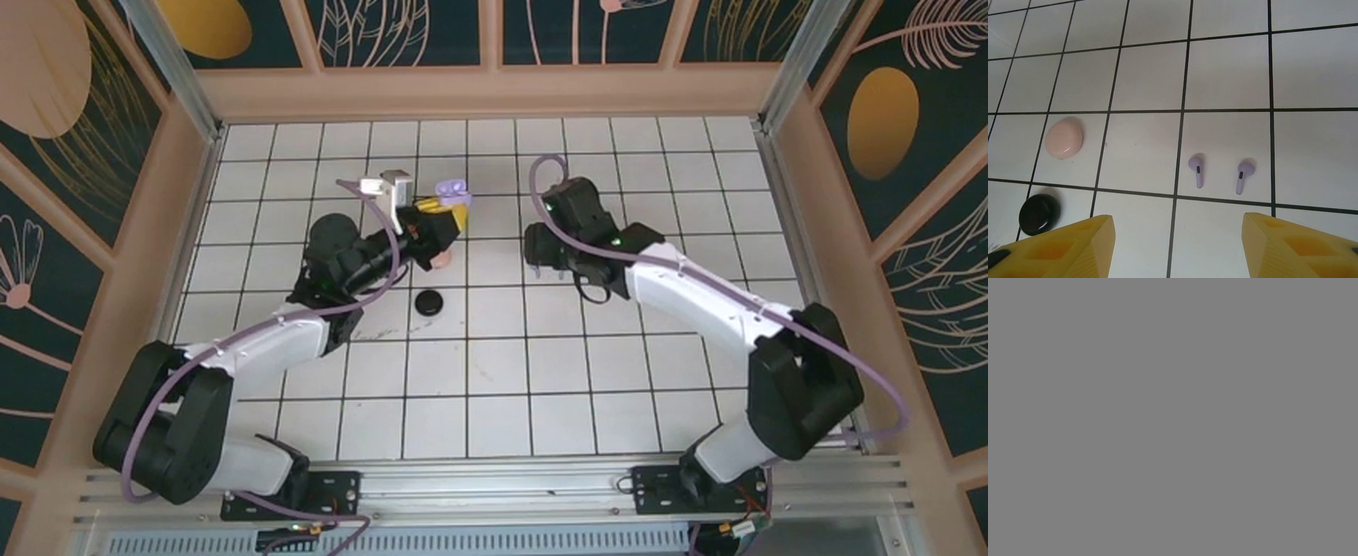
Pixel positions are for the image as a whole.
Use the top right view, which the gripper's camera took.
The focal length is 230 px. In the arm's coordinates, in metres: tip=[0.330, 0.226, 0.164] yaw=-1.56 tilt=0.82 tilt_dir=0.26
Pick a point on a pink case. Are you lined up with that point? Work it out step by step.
Pink case: pixel (1064, 138)
Going straight down, the gripper lands at: (1215, 221)
Offset right in the picture ≈ -0.179 m
Offset up in the picture ≈ 0.099 m
Picture right, in the arm's axes = (cos(yaw), sin(yaw)) = (cos(-1.56), sin(-1.56)) = (0.011, -1.000)
Picture up, in the arm's axes = (-sin(yaw), cos(yaw)) = (1.000, 0.011)
Move = offset right × picture right + offset up × picture up = -0.179 × (0.011, -1.000) + 0.099 × (1.000, 0.011) = (0.097, 0.180) m
New position = tip + move = (0.330, 0.226) + (0.097, 0.180) = (0.427, 0.406) m
Distance to move = √(0.097² + 0.180²) = 0.204 m
Lined up (within 0.02 m)? 0.204 ≥ 0.02, so no
